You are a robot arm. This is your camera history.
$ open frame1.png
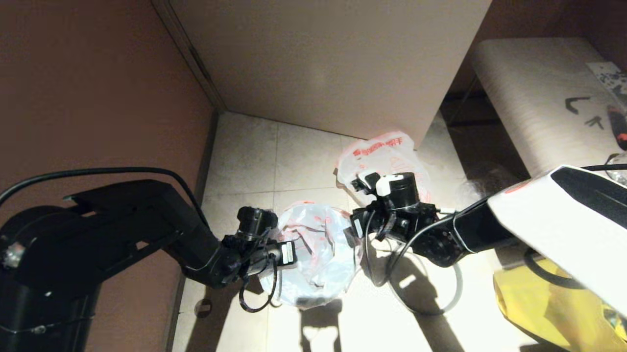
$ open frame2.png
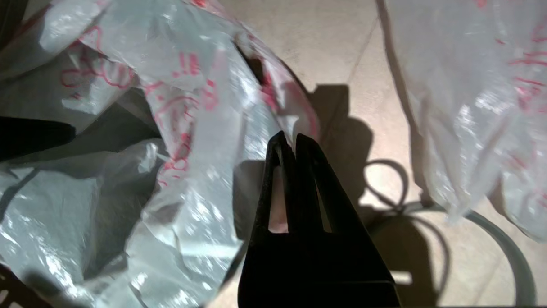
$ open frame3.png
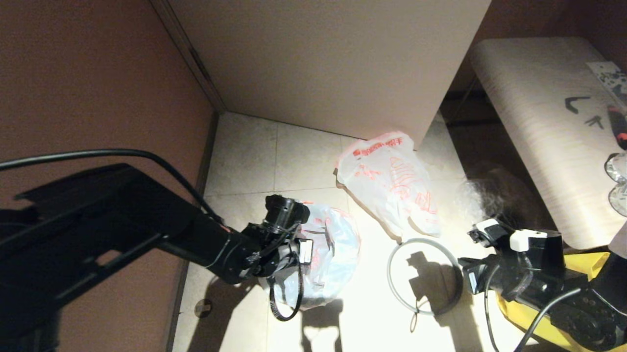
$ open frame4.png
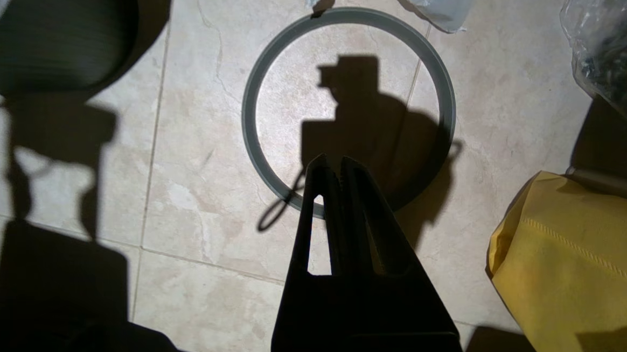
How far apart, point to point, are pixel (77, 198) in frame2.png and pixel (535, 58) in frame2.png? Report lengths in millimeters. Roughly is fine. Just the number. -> 484
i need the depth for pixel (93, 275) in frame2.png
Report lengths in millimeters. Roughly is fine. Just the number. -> 228
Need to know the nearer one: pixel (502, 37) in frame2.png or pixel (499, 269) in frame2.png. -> pixel (502, 37) in frame2.png
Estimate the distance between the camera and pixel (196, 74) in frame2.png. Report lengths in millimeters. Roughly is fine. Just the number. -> 199
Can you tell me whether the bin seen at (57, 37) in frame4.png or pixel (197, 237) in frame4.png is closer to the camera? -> bin seen at (57, 37) in frame4.png
